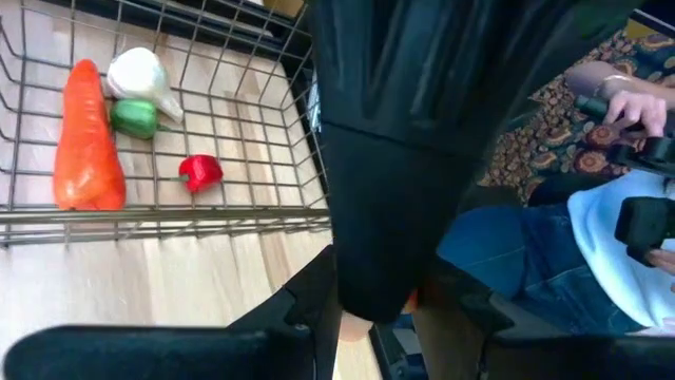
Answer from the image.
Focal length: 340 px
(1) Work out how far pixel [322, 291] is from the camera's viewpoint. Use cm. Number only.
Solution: 7.0
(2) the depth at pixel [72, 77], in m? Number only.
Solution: 0.263
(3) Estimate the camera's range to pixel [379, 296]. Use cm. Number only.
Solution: 7.9
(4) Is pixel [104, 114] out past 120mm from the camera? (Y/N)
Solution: Y
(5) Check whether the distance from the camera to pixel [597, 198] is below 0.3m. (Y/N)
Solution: N
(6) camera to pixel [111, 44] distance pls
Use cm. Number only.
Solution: 31.8
